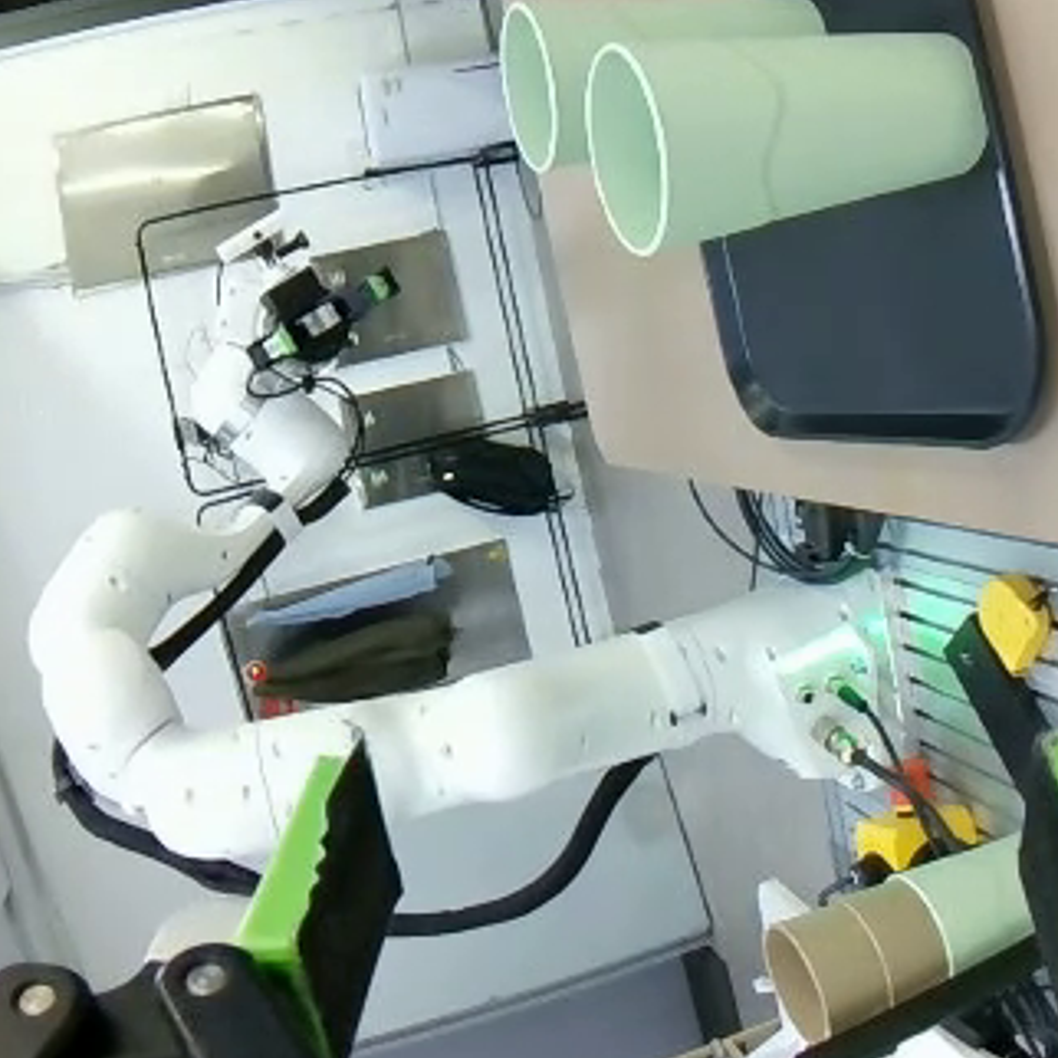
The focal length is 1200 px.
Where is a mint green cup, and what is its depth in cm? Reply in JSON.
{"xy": [714, 133], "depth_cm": 43.7}
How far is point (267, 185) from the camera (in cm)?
411.6
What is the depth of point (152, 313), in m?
3.991
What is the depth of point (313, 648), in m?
3.964
